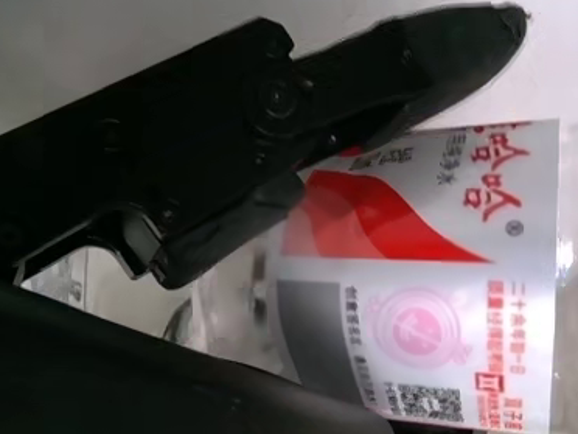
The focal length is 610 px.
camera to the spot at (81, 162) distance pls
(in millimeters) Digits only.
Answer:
74
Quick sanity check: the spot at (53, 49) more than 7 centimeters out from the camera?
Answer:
yes
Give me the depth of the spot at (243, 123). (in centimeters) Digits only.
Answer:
8.0
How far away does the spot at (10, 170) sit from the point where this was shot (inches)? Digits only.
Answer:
2.8
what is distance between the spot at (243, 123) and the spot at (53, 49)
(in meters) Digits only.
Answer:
0.106
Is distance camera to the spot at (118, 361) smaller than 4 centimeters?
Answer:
no
